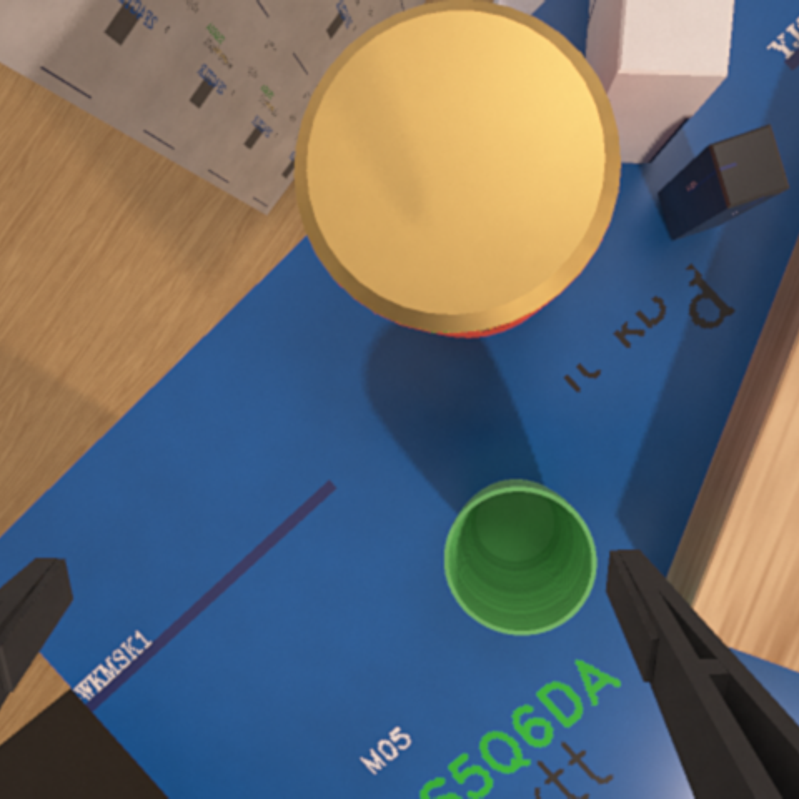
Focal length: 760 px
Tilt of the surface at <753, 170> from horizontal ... 0 degrees
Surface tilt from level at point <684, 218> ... 90 degrees
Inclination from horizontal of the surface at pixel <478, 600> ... 85 degrees
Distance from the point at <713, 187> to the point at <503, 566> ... 14 cm
